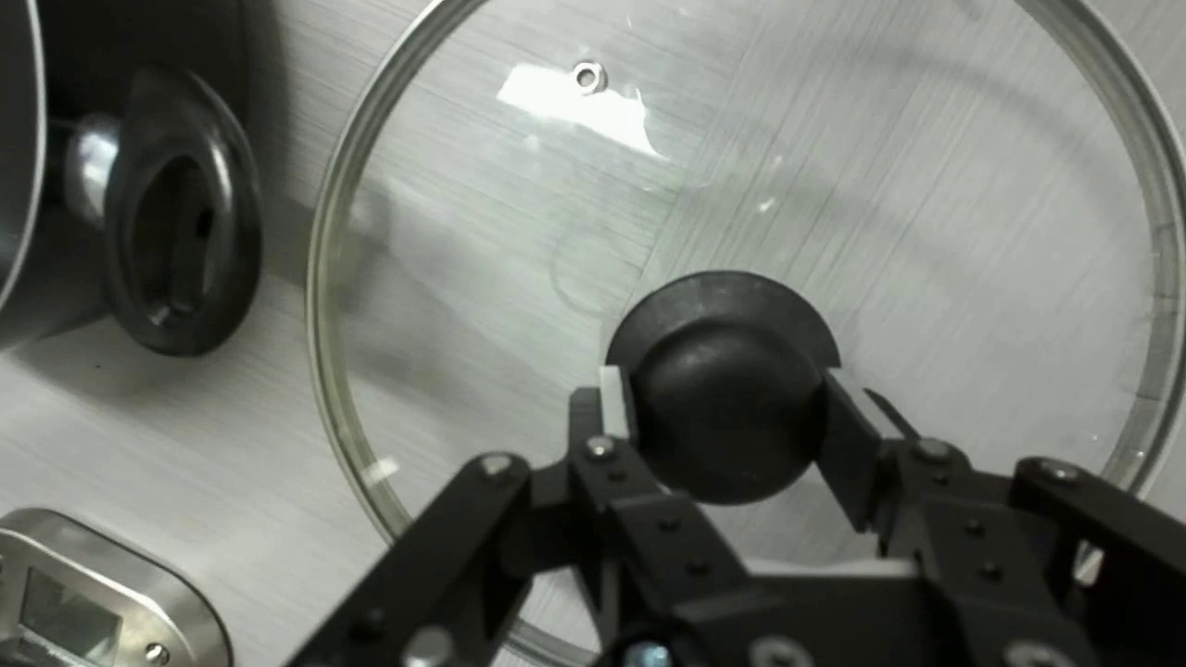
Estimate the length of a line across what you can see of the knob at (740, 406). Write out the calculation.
Real size ≈ 5.8 cm
Edge pixels: (693, 274), (772, 495)
Size in the image = √((772 − 693)² + (495 − 274)²) = 235 px
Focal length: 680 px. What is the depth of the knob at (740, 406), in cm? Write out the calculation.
Distance from the camera = focal length × real size / size in the image = 680 × 5.8 / 235 = 16.8 cm
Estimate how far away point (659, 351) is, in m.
0.162
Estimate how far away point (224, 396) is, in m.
0.340
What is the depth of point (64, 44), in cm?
18.9
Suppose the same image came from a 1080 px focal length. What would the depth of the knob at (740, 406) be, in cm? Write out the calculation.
Distance from the camera = focal length × real size / size in the image = 1080 × 5.8 / 235 = 26.7 cm
